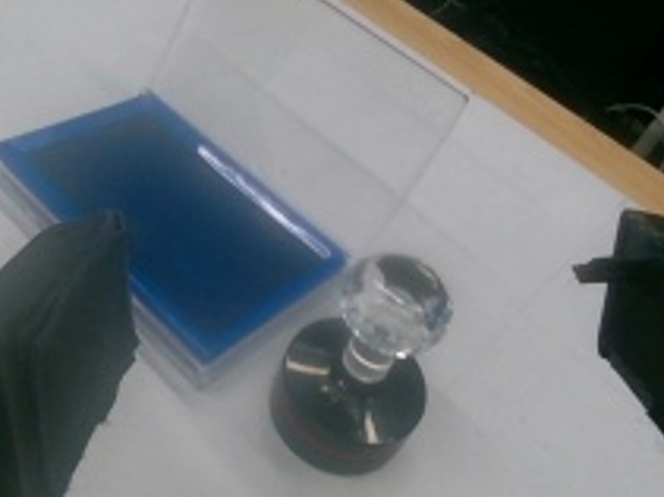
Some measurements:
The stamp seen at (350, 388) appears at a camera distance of 0.23 metres.
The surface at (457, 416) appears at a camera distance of 0.27 metres.
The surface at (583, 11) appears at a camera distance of 1.82 metres.
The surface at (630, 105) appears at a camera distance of 1.75 metres.
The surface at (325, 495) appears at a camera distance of 0.23 metres.
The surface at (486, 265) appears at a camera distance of 0.34 metres.
